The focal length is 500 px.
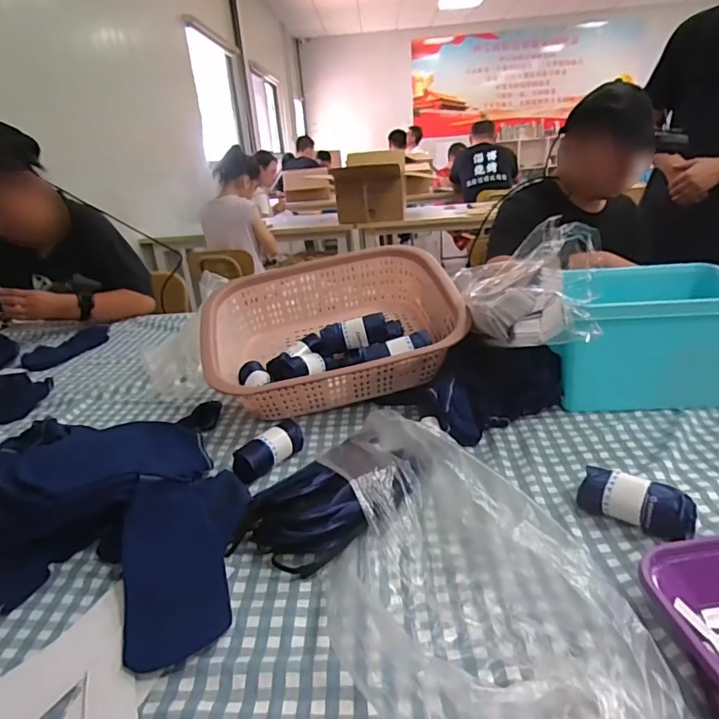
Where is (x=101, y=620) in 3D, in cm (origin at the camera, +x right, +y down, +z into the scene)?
(-22.1, 22.3, 43.0)

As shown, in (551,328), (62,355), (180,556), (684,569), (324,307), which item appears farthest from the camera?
(62,355)

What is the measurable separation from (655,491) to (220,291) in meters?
0.633

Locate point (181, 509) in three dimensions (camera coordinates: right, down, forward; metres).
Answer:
(-0.179, 0.151, 0.504)

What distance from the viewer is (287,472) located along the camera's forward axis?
623mm

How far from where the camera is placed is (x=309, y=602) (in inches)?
17.13

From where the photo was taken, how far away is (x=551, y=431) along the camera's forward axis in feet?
2.168

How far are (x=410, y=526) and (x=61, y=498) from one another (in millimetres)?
331

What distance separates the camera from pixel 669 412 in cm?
68.5

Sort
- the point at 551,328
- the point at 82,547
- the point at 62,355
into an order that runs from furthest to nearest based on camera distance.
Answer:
the point at 62,355, the point at 551,328, the point at 82,547

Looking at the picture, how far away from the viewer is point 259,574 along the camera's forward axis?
0.470 m

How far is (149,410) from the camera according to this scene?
0.801m

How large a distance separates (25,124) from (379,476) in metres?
2.511

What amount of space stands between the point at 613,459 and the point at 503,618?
282 mm

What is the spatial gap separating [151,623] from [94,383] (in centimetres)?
60.4

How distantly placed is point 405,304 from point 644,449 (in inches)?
17.12

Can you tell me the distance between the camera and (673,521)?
456 mm

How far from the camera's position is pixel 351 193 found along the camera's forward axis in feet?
8.714

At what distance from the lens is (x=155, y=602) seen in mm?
432

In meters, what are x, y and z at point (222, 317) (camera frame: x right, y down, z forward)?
(-0.221, -0.069, 0.811)

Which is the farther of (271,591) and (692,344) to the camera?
(692,344)

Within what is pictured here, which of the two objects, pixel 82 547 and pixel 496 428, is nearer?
pixel 82 547
